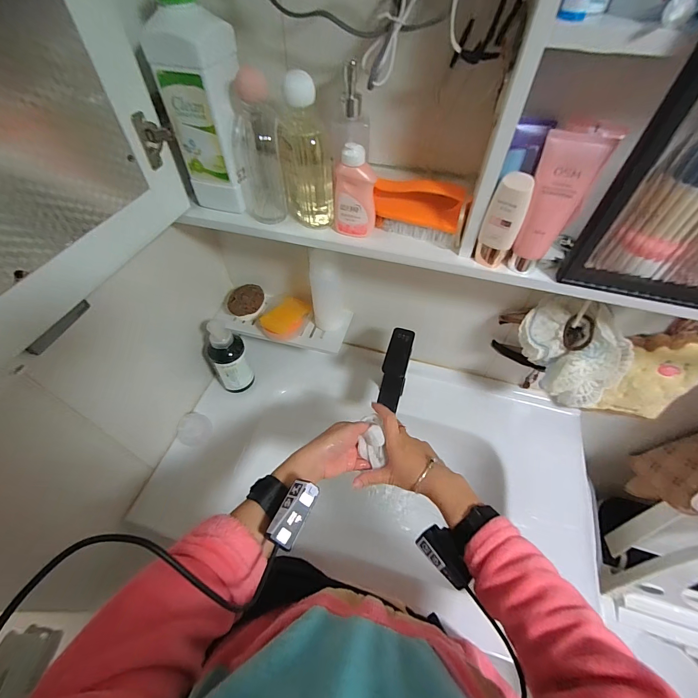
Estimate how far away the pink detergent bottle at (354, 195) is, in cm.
43.9
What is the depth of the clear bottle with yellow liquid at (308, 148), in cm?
43.9
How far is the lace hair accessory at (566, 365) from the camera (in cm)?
54.9
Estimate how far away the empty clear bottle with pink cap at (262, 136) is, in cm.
45.7
